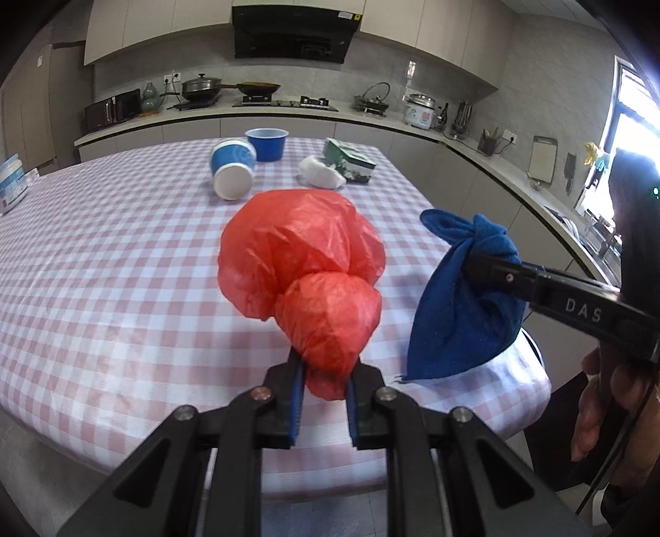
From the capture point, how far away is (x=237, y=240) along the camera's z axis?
0.326 feet

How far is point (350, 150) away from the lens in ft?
1.289

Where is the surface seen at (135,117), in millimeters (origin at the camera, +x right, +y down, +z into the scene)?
(-1432, -1260, 1212)

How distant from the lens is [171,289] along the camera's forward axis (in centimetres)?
19.1

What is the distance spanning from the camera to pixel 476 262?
0.144m

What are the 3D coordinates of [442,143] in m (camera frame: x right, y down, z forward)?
(0.902, -1.041, 1.533)

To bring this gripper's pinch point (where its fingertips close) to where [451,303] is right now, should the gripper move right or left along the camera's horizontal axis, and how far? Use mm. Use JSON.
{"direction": "right", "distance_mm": 84}

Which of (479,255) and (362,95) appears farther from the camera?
(362,95)

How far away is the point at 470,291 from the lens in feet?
0.488

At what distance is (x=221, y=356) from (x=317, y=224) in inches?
4.55

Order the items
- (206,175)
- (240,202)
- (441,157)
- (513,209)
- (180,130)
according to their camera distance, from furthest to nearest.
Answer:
1. (441,157)
2. (180,130)
3. (513,209)
4. (206,175)
5. (240,202)

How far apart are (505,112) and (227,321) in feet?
7.936

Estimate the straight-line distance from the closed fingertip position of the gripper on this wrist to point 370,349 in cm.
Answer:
6.1

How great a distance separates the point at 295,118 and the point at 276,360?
162.2 cm

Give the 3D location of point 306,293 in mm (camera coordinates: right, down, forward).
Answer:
(-6, 4, 92)

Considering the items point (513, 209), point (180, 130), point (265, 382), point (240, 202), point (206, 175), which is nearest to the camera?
point (265, 382)

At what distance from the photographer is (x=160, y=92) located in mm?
1298

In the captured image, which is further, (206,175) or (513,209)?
(513,209)

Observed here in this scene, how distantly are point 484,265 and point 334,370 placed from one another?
121 mm

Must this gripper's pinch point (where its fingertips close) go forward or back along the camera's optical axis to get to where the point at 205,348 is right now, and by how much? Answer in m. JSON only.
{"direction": "forward", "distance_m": 0.030}

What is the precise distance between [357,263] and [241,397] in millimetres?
77

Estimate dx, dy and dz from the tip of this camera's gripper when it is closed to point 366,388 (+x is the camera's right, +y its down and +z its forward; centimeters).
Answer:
(1.5, 0.2, -5.0)

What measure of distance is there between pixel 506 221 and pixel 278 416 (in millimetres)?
1517

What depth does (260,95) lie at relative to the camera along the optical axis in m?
1.396

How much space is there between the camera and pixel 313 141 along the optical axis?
55.2 centimetres

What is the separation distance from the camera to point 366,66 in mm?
1480

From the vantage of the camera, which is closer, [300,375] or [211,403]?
[300,375]
